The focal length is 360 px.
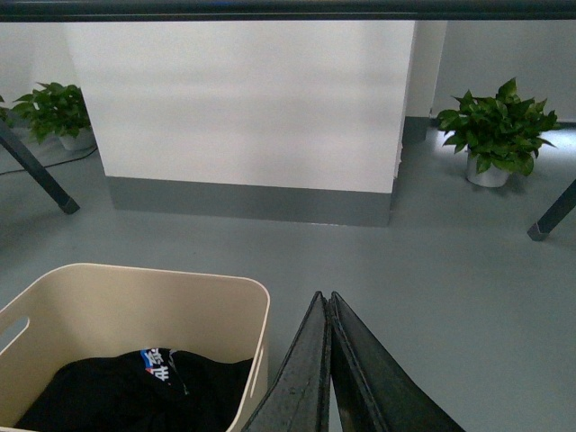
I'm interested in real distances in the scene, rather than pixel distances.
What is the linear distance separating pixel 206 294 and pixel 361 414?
52.3 cm

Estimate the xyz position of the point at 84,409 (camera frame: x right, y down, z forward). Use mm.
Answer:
(-298, 277, 518)

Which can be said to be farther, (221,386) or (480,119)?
(480,119)

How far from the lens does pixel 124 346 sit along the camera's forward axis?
2.112 ft

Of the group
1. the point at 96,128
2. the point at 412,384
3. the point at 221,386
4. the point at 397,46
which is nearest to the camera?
the point at 412,384

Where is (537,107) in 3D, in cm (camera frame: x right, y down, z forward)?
(85.6, -38.8, 121.7)

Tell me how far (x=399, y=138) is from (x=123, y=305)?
2.504 ft

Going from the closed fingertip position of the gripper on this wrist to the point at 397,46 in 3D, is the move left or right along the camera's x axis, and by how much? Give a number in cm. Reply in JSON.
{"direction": "right", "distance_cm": 24.8}

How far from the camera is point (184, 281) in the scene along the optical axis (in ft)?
1.83

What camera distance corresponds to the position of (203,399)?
21.57 inches

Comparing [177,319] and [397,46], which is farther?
[397,46]

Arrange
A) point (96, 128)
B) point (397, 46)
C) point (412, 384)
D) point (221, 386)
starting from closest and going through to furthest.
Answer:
point (412, 384) < point (221, 386) < point (397, 46) < point (96, 128)

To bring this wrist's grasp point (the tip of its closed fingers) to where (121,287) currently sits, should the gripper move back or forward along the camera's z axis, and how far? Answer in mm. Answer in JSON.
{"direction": "forward", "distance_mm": 477}

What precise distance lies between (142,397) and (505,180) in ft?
4.51

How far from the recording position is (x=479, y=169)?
123.4 centimetres

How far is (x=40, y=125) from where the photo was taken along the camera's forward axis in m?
1.61

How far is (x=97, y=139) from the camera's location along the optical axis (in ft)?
3.55

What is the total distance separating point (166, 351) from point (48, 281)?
0.22 m

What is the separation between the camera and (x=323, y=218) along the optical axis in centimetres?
111.2

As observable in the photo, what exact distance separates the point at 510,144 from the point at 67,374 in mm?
1380

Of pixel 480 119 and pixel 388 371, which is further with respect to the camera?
pixel 480 119

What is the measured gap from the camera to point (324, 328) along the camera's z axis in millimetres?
81

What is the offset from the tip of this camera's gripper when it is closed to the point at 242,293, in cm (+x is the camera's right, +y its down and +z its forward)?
(-7.8, 9.0, 45.2)

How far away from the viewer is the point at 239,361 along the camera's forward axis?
2.041 ft

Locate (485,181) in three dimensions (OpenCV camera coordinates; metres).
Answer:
(0.734, -0.146, 1.326)

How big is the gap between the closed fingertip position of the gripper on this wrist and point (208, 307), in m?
0.51

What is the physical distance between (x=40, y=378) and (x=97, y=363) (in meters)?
0.08
